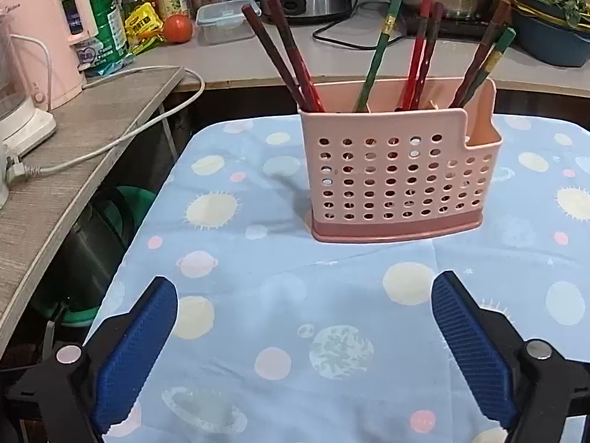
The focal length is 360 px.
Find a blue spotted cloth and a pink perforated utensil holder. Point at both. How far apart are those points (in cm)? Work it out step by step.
Blue spotted cloth: at (305, 417), depth ≈ 22.8 cm
Pink perforated utensil holder: at (387, 174), depth ≈ 31.1 cm
Gap in the image plane ≈ 19.5 cm
Depth gap = 31.1 - 22.8 = 8.3 cm
Total distance = sqrt(gap in the image plane^2 + depth gap^2) = sqrt(19.5^2 + 8.3^2) = 21.2 cm
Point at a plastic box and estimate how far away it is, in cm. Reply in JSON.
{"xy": [219, 22], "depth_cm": 74.5}
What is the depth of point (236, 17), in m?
0.745
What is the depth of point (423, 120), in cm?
27.4
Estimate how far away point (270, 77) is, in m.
0.616
